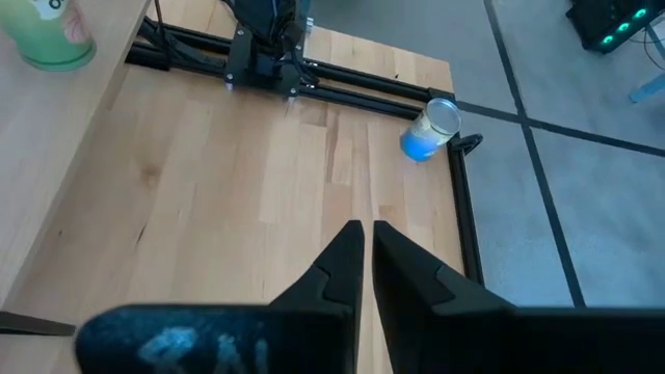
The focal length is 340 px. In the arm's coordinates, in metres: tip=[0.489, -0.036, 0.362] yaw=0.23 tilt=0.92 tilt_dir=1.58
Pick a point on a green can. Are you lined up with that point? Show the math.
Green can: at (43, 24)
Going straight down, the gripper lands at: (259, 346)
Error right in the image ≈ -0.236 m
Error up in the image ≈ 0.237 m
Image right, in the arm's axes = (cos(yaw), sin(yaw)) = (cos(0.23), sin(0.23)) = (0.974, 0.228)
Image up, in the arm's axes = (-sin(yaw), cos(yaw)) = (-0.228, 0.974)
Move = error right × image right + error up × image up = -0.236 × (0.974, 0.228) + 0.237 × (-0.228, 0.974) = (-0.284, 0.177) m
New position = tip + move = (0.489, -0.036) + (-0.284, 0.177) = (0.205, 0.141) m
Distance to move = √((-0.284)² + 0.177²) = 0.335 m
Lined up (within 0.02 m)? 0.335 ≥ 0.02, so no
